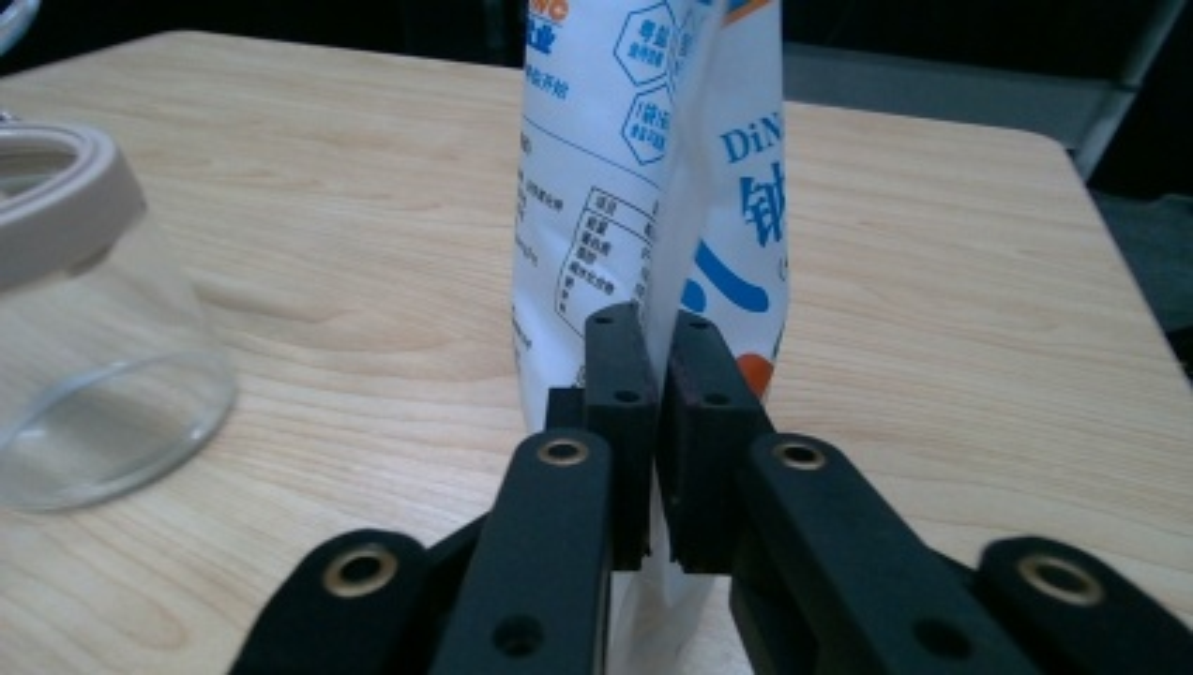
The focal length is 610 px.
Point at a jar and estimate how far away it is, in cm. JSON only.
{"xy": [83, 324], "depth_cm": 16.3}
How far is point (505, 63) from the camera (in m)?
1.741
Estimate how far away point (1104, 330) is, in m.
0.254
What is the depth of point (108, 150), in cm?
16.9
